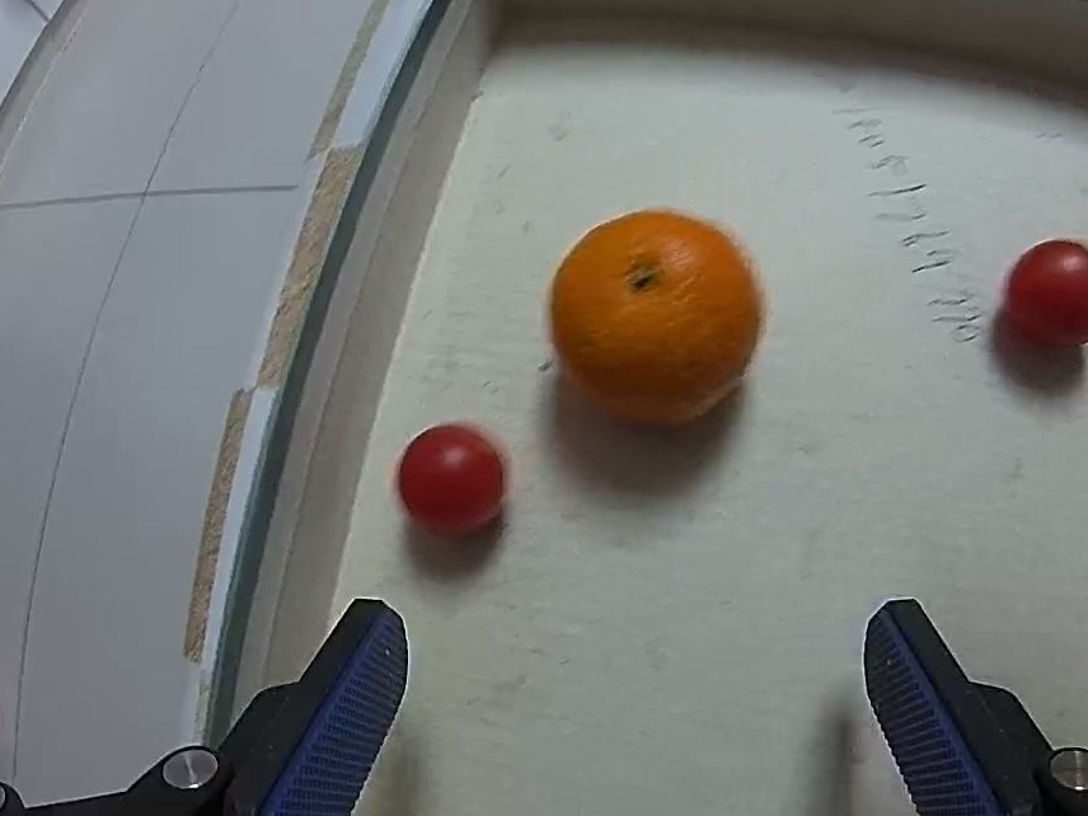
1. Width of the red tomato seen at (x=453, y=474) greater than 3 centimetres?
No
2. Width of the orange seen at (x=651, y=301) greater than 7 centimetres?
No
